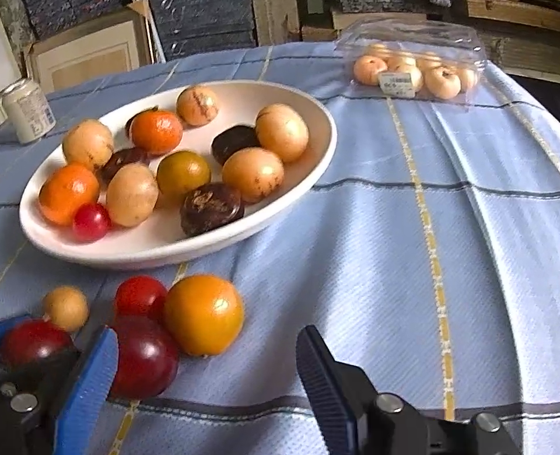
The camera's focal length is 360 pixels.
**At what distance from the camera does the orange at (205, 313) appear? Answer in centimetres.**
15.1

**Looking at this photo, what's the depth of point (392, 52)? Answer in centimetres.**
39.2

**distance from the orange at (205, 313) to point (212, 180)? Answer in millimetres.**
138

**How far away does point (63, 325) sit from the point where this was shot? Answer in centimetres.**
16.4

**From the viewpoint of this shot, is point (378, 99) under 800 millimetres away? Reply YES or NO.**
YES

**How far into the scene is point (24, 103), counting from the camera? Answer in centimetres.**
37.9

